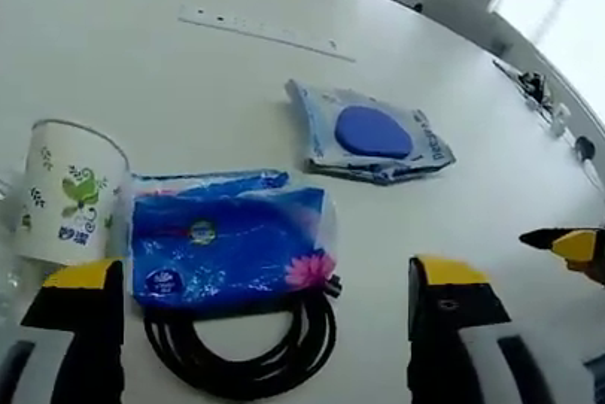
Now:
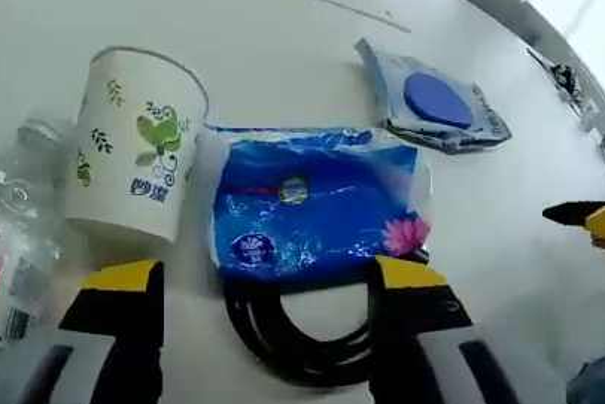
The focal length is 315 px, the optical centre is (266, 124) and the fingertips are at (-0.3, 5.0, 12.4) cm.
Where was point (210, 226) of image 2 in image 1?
[128, 262]
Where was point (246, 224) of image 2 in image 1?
[159, 261]
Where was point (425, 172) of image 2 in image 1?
[332, 211]
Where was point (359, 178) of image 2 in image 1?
[268, 219]
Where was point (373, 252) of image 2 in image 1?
[273, 286]
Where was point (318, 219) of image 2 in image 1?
[223, 257]
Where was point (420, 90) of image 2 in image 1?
[353, 123]
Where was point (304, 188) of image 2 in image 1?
[212, 230]
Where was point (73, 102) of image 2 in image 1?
[22, 159]
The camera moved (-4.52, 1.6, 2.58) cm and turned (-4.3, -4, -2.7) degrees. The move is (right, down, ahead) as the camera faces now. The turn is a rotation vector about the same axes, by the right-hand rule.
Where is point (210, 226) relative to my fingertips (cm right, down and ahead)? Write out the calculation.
In image 1: (128, 262)
Lens distortion: too large to triangulate
Depth ~ 14.4 cm
Right of the camera ~ -2.7 cm
Down from the camera ~ 4.9 cm
Offset = (right, down, depth) - fingertips = (-2.7, 4.9, 14.4) - (-0.3, 5.0, 12.4) = (-2.4, -0.1, 2.0) cm
Between the fingers? no
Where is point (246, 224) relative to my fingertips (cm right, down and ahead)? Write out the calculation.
In image 1: (159, 261)
Lens distortion: too large to triangulate
Depth ~ 15.1 cm
Right of the camera ~ -1.0 cm
Down from the camera ~ 5.0 cm
Offset = (right, down, depth) - fingertips = (-1.0, 5.0, 15.1) - (-0.3, 5.0, 12.4) = (-0.7, 0.0, 2.7) cm
Between the fingers? no
